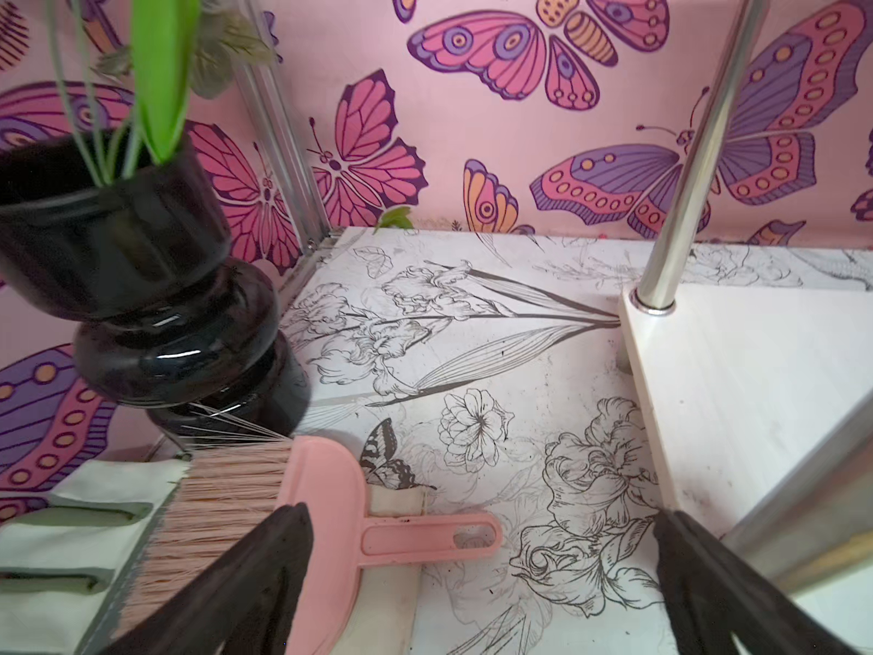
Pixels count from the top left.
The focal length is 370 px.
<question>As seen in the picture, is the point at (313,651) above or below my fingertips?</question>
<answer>below</answer>
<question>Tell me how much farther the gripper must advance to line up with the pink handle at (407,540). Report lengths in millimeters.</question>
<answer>71 mm</answer>
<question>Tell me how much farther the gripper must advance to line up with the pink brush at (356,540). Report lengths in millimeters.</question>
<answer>70 mm</answer>
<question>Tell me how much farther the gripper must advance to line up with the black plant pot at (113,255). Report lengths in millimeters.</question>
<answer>97 mm</answer>
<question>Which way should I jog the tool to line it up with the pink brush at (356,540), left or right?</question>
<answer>left</answer>
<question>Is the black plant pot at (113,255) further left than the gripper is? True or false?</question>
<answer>true</answer>
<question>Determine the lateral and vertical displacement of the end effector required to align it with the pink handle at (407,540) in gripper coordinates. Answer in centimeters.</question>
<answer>4.3 cm to the left; 11.0 cm down</answer>
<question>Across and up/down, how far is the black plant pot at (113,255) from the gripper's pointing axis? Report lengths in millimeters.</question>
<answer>166 mm to the left; 38 mm up</answer>
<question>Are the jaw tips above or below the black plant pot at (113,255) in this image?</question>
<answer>below</answer>
